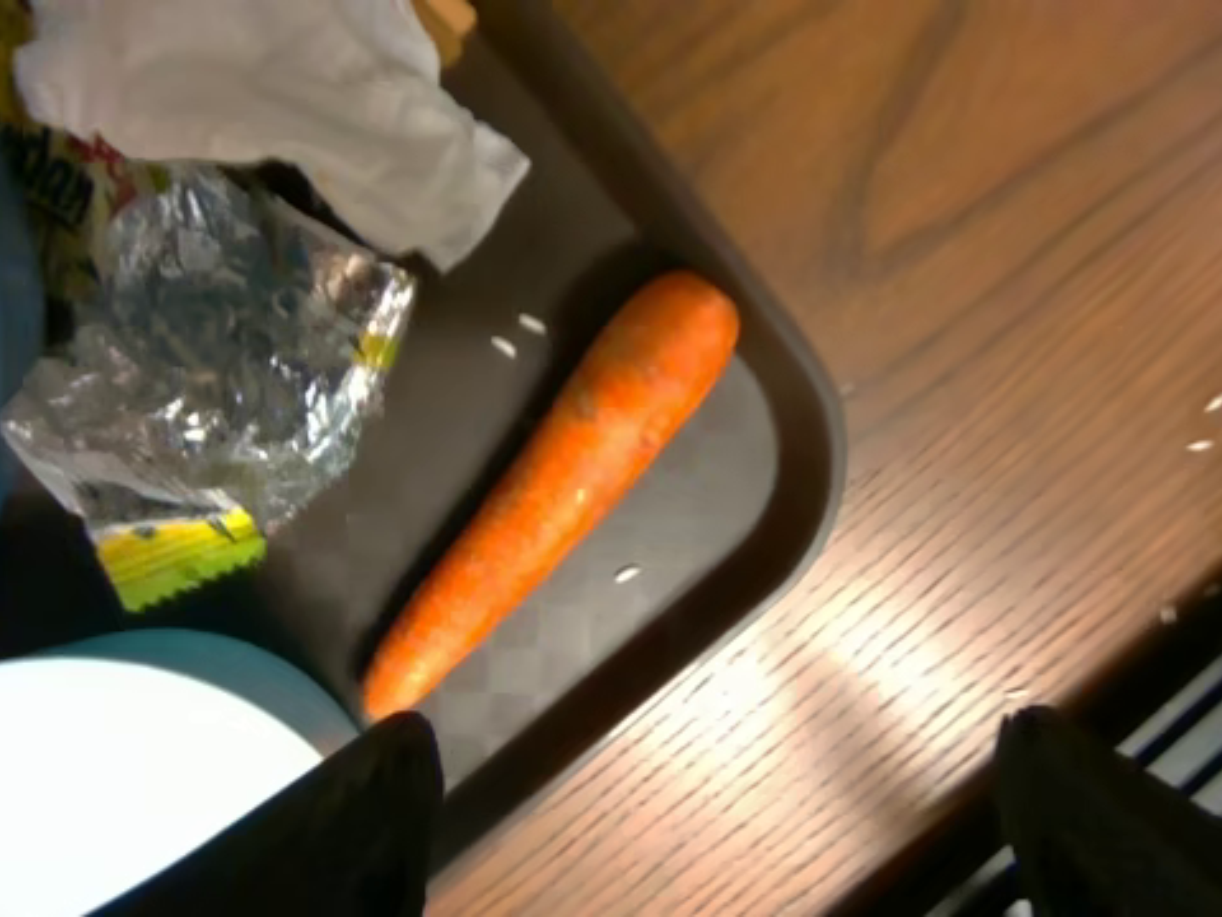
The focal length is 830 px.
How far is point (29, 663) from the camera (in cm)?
15.8
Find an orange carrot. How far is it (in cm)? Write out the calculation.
Position in the image: (660, 352)
Endpoints: (372, 716), (714, 288)
Size in pixels = sqrt((714 - 372)^2 + (716 - 288)^2) = 548 px
True size: about 13.6 cm
Distance from the camera = focal length * true size / size in pixels = 830 * 13.6 / 548 = 20.6 cm
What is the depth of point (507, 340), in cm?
20.8
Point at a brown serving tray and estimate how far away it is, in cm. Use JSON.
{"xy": [719, 526], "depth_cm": 22.6}
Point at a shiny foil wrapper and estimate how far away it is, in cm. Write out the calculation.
Position in the image: (202, 398)
Endpoints: (129, 526), (297, 214)
Size in pixels = sqrt((297 - 129)^2 + (526 - 214)^2) = 354 px
True size: about 7.1 cm
Distance from the camera = focal length * true size / size in pixels = 830 * 7.1 / 354 = 16.6 cm
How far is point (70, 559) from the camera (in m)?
0.198
